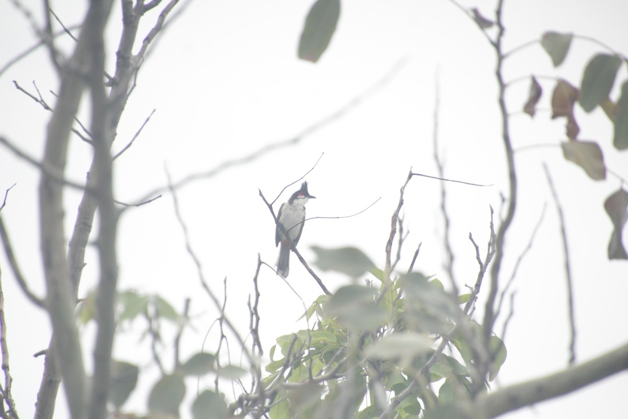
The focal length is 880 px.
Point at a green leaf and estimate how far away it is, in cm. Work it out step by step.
Pixel: (400, 347)
Endpoints: (365, 352), (431, 343)
Apparent size = sqrt((431 - 365)^2 + (352 - 343)^2) = 67 px
Real size ≈ 11.2 cm
Depth = focal length * real size / apparent size = 880 * 11.2 / 67 = 147.1 cm
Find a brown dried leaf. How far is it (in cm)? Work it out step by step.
Pixel: (586, 157)
Endpoints: (565, 141), (605, 173)
Apparent size = sqrt((605 - 565)^2 + (173 - 141)^2) = 51 px
Real size ≈ 8.8 cm
Depth = focal length * real size / apparent size = 880 * 8.8 / 51 = 151.8 cm
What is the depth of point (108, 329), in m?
1.460
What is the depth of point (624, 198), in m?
1.542
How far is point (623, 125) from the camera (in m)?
1.553
